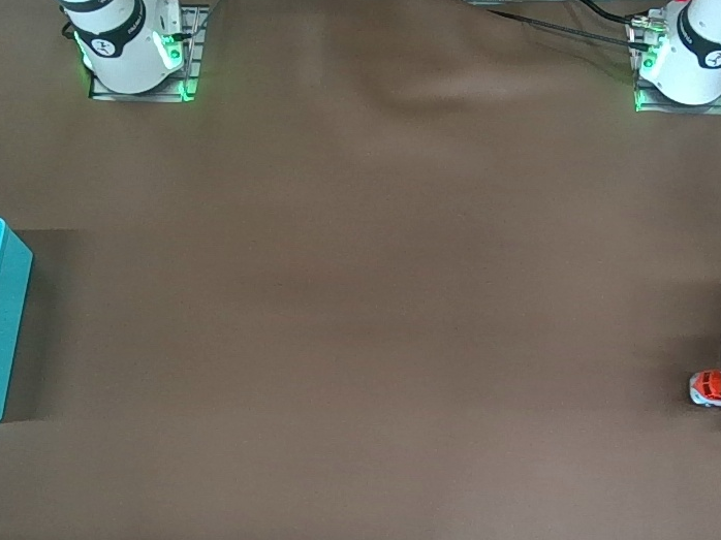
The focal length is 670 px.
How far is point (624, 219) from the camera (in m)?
1.171
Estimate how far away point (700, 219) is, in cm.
117.3
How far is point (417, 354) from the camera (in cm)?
109.4
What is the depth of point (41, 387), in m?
1.078
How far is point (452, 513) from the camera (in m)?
1.014
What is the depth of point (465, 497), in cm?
102.6
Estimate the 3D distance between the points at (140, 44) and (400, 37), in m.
0.469
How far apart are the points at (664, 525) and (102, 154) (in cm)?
113.6
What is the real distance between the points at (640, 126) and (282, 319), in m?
0.733
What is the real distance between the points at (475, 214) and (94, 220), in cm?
66.3
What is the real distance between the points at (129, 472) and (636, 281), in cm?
87.4
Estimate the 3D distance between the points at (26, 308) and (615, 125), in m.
1.078
